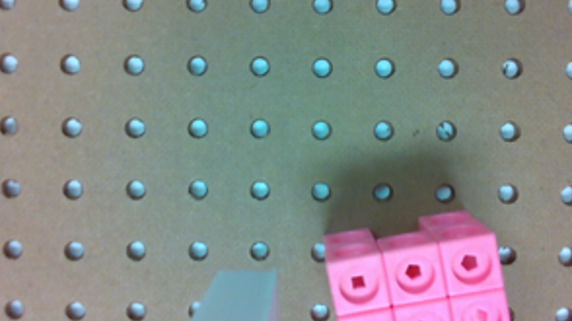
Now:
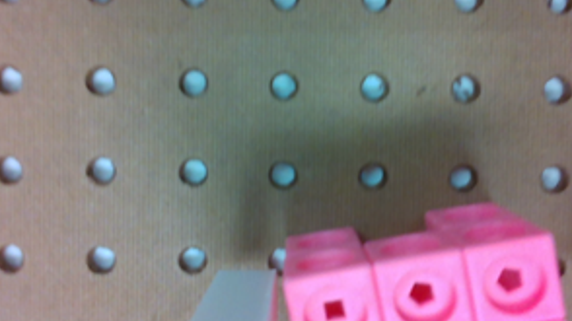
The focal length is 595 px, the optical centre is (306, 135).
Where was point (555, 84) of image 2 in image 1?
[508, 127]
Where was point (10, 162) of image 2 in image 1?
[136, 183]
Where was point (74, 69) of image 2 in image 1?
[179, 119]
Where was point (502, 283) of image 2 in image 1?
[464, 264]
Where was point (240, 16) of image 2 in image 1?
[291, 83]
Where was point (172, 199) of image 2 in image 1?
[245, 207]
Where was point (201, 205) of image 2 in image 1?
[265, 211]
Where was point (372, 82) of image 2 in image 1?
[382, 127]
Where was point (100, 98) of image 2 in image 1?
[197, 139]
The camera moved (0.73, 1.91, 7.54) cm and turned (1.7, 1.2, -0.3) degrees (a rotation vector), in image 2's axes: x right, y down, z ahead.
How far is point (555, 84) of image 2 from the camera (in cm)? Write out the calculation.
Same point in image 1: (508, 127)
Lens distortion: small
Corrected for the turn = (508, 127) rotated by (-1.7, -1.2, 0.3) degrees = (494, 146)
Parallax in y = 146 - 84 = 62 px
Pixels from centre = 146 - 135 = 11 px
Depth = (focal length * move down - pixels from centre * move ahead) / parallax = (595 * 1.91 - 11 * 7.54) / 62 = (1136.45 - 82.94) / 62 = 1053.51 / 62 = 17.0 cm
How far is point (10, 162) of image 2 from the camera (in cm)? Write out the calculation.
Same point in image 1: (136, 183)
Lens distortion: small
Corrected for the turn = (136, 183) rotated by (-1.7, -1.2, 0.3) degrees = (122, 200)
Parallax in x = 122 - 10 = 112 px
Pixels from centre = 122 - 306 = -184 px
Depth = (focal length * move right - pixels from centre * move ahead) / parallax = (595 * 0.73 - (-184) * 7.54) / 112 = (434.35 - (-1387.36)) / 112 = 1821.71 / 112 = 16.3 cm
